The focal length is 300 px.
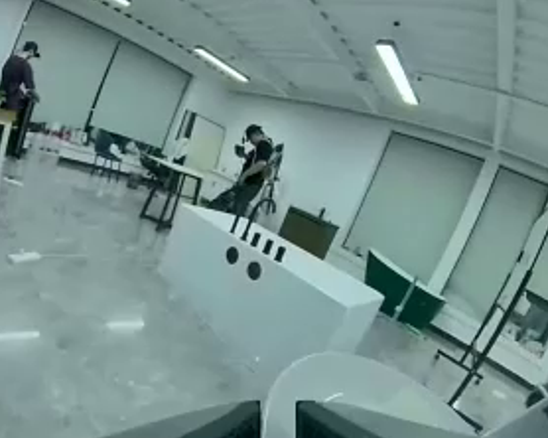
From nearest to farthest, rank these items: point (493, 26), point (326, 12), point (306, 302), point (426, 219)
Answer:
point (306, 302) → point (493, 26) → point (326, 12) → point (426, 219)

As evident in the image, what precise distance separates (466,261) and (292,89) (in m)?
7.110

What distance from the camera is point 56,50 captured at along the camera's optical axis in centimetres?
716.0

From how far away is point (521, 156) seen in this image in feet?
19.518

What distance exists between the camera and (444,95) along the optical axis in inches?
236.22

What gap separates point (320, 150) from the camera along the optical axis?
8.893 metres

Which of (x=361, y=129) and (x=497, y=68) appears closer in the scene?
(x=497, y=68)

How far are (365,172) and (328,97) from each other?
2.630 m

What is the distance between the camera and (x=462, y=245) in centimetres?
649.2

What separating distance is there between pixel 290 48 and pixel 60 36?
6.678 metres

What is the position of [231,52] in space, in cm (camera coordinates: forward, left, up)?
(800.0, 118.3, 473.9)

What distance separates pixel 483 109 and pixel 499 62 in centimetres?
193.8

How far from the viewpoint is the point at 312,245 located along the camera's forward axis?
25.127ft

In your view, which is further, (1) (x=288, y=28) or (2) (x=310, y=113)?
(2) (x=310, y=113)

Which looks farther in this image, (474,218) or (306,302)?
(474,218)

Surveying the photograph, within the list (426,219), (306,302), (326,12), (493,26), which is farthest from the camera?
(426,219)

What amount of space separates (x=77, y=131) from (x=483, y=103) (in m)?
10.704

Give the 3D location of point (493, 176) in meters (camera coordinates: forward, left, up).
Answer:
(6.356, -5.335, 1.164)

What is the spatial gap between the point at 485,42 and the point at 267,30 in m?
4.719

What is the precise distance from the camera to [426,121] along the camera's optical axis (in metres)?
7.251

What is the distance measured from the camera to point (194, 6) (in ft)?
21.324

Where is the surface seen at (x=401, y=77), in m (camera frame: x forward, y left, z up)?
(5.261, -2.386, 2.729)

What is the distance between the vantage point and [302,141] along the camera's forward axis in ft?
30.234
